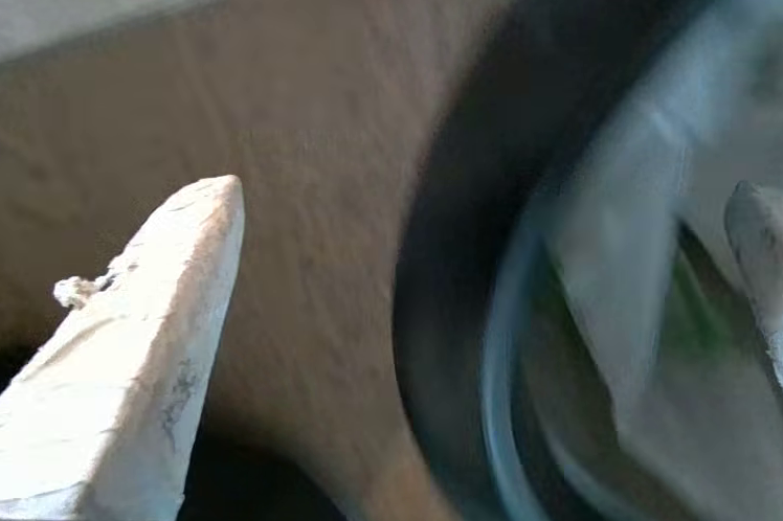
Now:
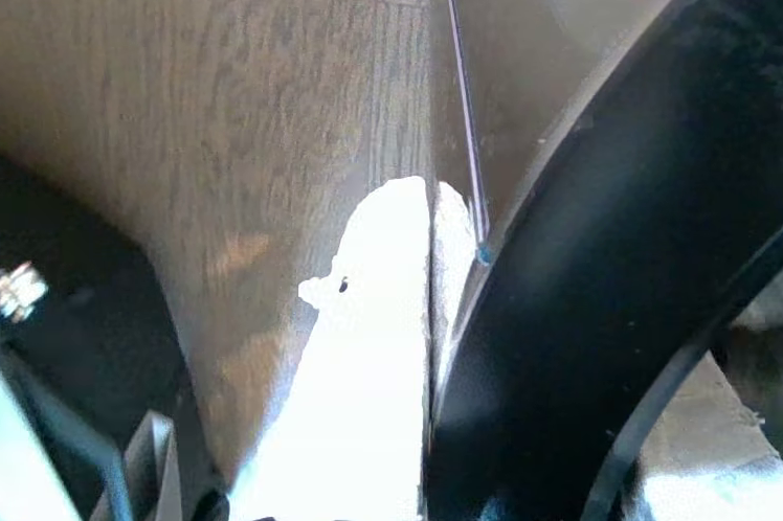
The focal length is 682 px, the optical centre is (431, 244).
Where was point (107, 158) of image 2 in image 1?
[228, 381]
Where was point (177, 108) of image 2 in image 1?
[276, 314]
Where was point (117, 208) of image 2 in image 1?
[255, 423]
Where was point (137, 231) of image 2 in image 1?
[281, 439]
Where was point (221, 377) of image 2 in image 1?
out of view
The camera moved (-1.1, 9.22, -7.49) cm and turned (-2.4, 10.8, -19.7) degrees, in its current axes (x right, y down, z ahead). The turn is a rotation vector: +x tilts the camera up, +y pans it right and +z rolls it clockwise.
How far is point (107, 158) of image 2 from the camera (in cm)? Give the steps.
In image 1: (228, 381)
Lens distortion: small
Corrected for the turn = (228, 381) rotated by (2.4, -10.8, 19.7) degrees = (48, 257)
Disparity in y = 257 - 158 = 99 px
Pixels from centre = 257 - 244 = 13 px
Depth = (focal length * move down - pixels from centre * move ahead) / disparity = (682 * 9.22 - 13 * (-7.49)) / 99 = (6288.04 - (-97.37)) / 99 = 6385.41 / 99 = 64.5 cm
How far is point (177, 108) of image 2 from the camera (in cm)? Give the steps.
In image 1: (276, 314)
Lens distortion: small
Corrected for the turn = (276, 314) rotated by (2.4, -10.8, 19.7) degrees = (125, 207)
Disparity in y = 207 - 108 = 99 px
Pixels from centre = 207 - 244 = -37 px
Depth = (focal length * move down - pixels from centre * move ahead) / disparity = (682 * 9.22 - (-37) * (-7.49)) / 99 = (6288.04 - 277.13) / 99 = 6010.91 / 99 = 60.7 cm
